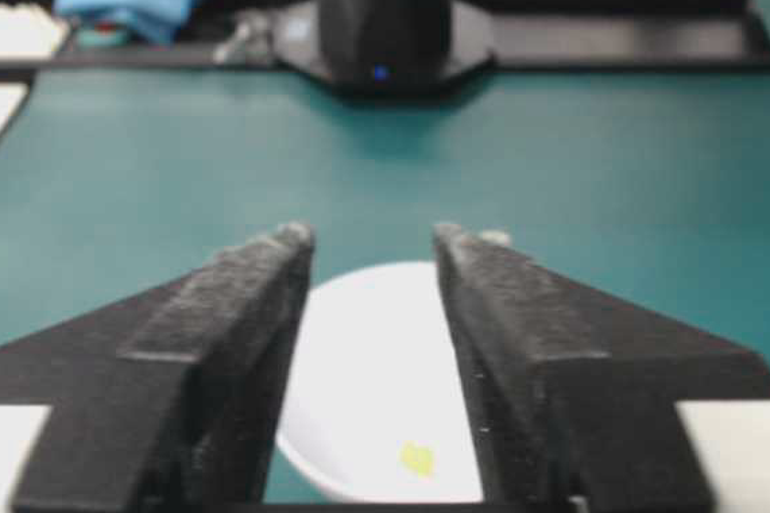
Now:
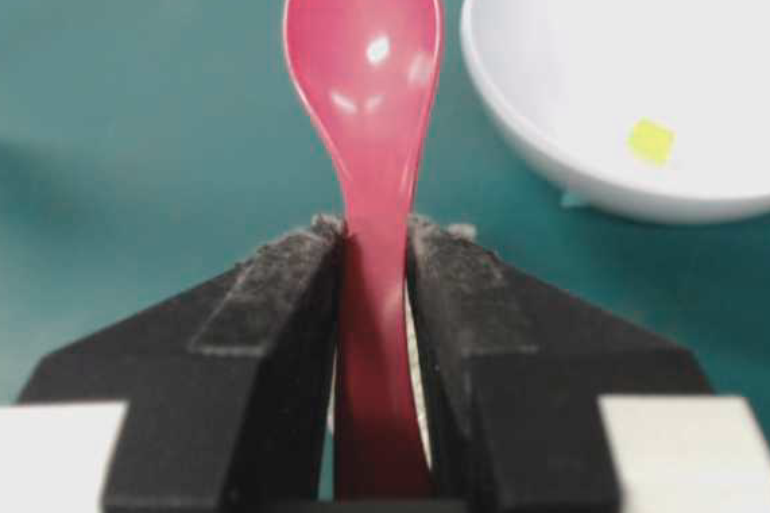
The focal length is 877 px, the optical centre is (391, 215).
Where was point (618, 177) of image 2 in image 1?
[369, 495]
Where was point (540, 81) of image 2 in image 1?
[332, 409]
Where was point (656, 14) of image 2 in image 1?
[427, 348]
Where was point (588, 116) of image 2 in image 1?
[374, 434]
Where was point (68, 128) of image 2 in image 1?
out of view
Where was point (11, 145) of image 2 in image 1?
out of view
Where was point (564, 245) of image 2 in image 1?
out of view
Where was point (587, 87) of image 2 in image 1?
[373, 410]
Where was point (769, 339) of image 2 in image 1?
out of view
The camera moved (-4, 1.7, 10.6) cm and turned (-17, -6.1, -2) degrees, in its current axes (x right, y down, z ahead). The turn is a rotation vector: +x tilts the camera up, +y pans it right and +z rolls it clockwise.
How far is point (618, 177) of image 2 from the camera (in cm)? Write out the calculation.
Match in image 1: (369, 495)
Lens distortion: small
Without the rotation = (369, 495) rotated by (17, 6.1, 2) degrees = (457, 227)
Shift in x = 457 − 618 = -161 px
Pixels from centre = 457 − 391 = 66 px
Depth = (focal length × move right − pixels from centre × move ahead) ÷ shift = (877 × (-4) − 66 × 10.6) ÷ (-161) = (-3508 − 699.6) ÷ (-161) = -4207.6 ÷ (-161) = 26.1 cm
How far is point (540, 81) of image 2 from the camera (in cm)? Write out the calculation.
Match in image 1: (332, 409)
Lens distortion: small
Without the rotation = (332, 409) rotated by (17, 6.1, 2) degrees = (424, 145)
Shift in x = 424 − 540 = -116 px
Pixels from centre = 424 − 391 = 33 px
Depth = (focal length × move right − pixels from centre × move ahead) ÷ shift = (877 × (-4) − 33 × 10.6) ÷ (-116) = (-3508 − 349.8) ÷ (-116) = -3857.8 ÷ (-116) = 33.3 cm
